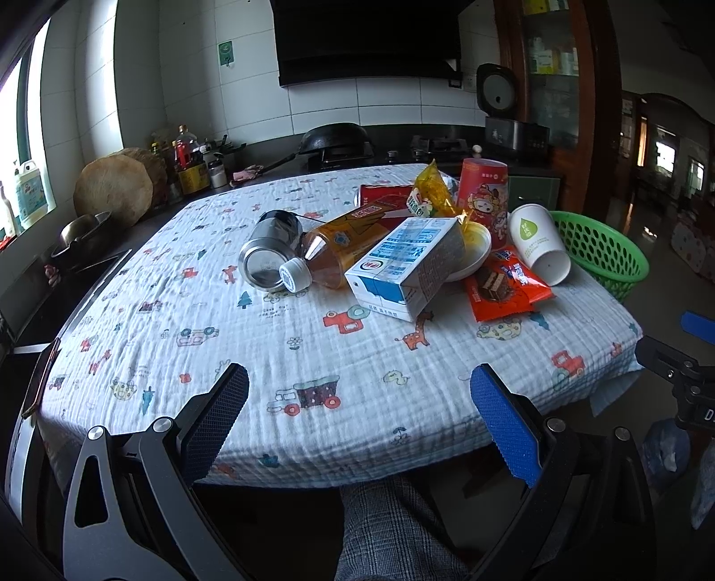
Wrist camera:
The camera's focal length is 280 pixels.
1. Where in the image can you see the red tub? If something is missing from the image, reply "skip".
(x=485, y=197)
2. So how far away from us is the spot at pixel (x=177, y=401) in this picture?
~184 mm
3. how far apart the spot at pixel (x=396, y=487) and the orange drink bottle at (x=343, y=245)
If something is missing from the image, reply "skip".
~260 mm
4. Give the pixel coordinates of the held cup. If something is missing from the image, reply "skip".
skip
5. What's the z-distance of the spot at pixel (x=564, y=396) from the camera?
~174 mm
6. what depth is the steel can at
If something is missing from the image, reply "skip".
~263 mm
7. Say the depth of the orange snack wrapper at (x=499, y=285). If something is missing from the image, reply "skip".
~251 mm
